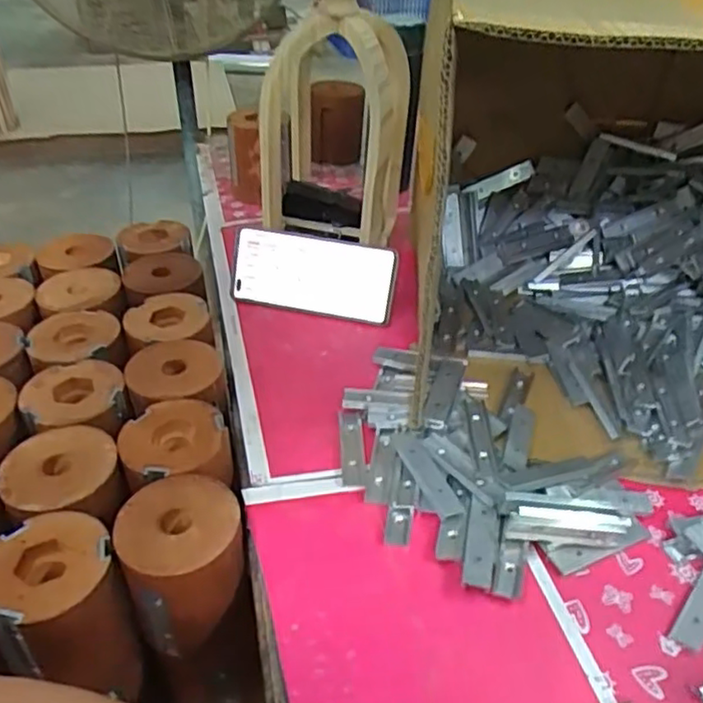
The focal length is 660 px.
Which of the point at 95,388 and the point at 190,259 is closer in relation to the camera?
the point at 95,388

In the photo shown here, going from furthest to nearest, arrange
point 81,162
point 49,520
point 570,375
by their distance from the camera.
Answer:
point 81,162, point 570,375, point 49,520

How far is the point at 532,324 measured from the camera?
645 mm

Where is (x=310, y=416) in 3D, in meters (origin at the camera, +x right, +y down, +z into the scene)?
(-0.034, 0.055, 0.553)

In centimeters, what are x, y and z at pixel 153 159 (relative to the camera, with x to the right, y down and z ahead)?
(-78.0, -75.7, 260.3)

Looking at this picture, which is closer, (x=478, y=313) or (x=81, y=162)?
(x=478, y=313)

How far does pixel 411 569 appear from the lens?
0.437 meters

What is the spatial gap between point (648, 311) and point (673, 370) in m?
0.073

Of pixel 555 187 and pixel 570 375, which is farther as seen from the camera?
pixel 555 187

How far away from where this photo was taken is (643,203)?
672 mm

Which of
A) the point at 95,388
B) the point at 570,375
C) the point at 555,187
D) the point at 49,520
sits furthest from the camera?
the point at 555,187

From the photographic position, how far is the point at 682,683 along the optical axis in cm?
38.5

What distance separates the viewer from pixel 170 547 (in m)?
0.408

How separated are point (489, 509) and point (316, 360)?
0.747 ft

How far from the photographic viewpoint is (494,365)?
1.984ft

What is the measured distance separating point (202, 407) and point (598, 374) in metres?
0.338

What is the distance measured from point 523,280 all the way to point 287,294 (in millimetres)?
245

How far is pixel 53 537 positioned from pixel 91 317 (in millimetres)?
247

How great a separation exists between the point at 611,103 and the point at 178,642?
0.653 metres

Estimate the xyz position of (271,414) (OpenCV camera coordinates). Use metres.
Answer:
(-0.067, 0.053, 0.553)

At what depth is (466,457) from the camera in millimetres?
498

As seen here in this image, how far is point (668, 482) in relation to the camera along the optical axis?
1.674ft

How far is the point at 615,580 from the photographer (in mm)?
438
